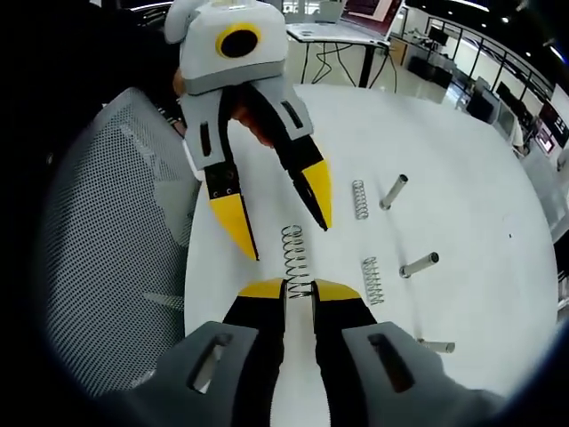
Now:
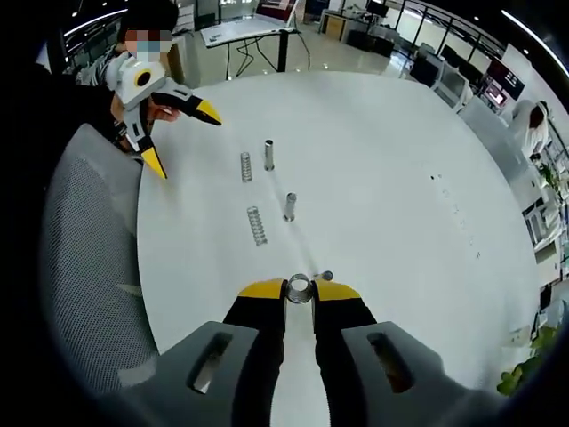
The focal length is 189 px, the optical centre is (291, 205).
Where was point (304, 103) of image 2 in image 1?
[404, 131]
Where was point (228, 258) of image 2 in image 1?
hidden
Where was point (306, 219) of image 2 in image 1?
[419, 275]
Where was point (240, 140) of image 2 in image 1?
[346, 161]
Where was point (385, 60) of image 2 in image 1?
[442, 92]
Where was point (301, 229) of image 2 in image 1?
[416, 288]
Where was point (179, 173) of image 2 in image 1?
[265, 184]
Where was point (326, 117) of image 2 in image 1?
[427, 153]
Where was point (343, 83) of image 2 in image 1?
[433, 115]
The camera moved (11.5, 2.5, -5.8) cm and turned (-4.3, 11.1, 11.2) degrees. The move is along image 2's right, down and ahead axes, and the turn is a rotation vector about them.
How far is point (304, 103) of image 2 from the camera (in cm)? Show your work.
Match in image 1: (404, 131)
Lens distortion: too large to triangulate
Depth by eye ≈ 43.5 cm
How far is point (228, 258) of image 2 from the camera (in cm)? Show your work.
Match in image 1: hidden, so can't triangulate
Depth by eye ≈ 23.4 cm
